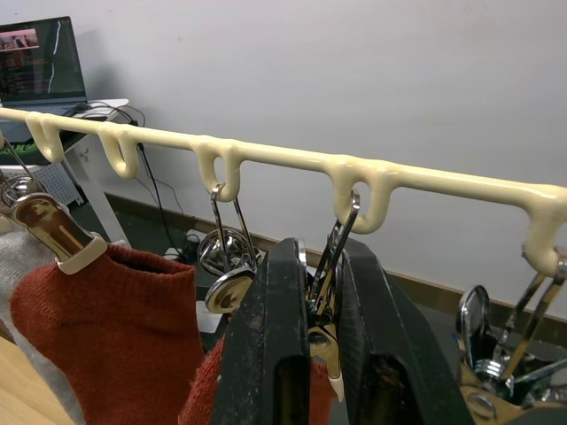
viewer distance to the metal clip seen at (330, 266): 8.8 cm
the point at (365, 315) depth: 6.7 cm
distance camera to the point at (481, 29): 65.7 cm
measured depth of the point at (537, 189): 7.4 cm
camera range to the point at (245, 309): 7.1 cm
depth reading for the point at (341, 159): 9.7 cm
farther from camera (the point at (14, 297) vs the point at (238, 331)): The point at (14, 297)
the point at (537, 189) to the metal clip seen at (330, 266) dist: 4.9 cm
